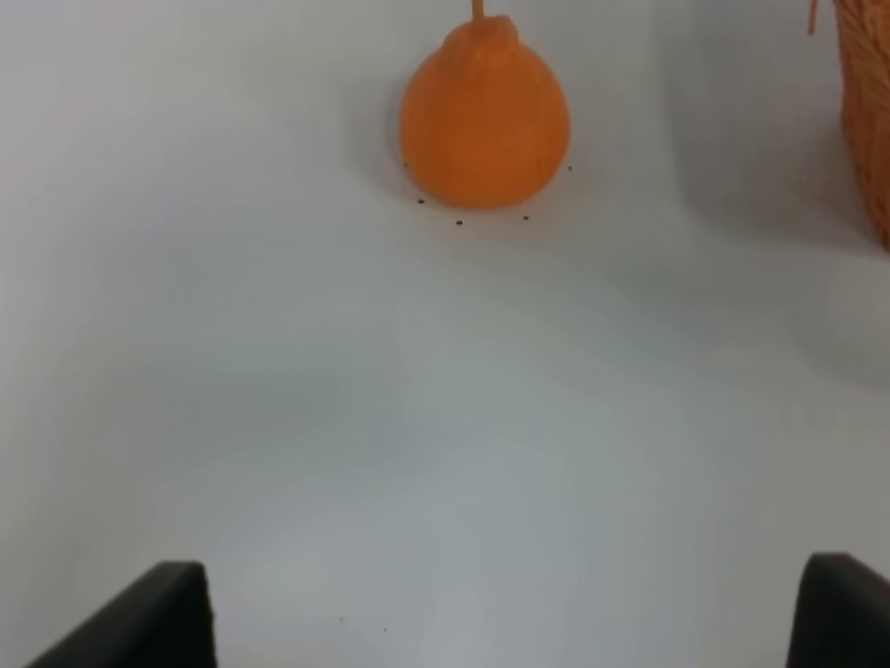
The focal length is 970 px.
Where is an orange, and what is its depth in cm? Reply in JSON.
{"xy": [482, 112], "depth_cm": 45.4}
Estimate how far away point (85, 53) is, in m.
0.56
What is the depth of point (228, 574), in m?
0.40
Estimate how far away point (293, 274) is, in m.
0.48
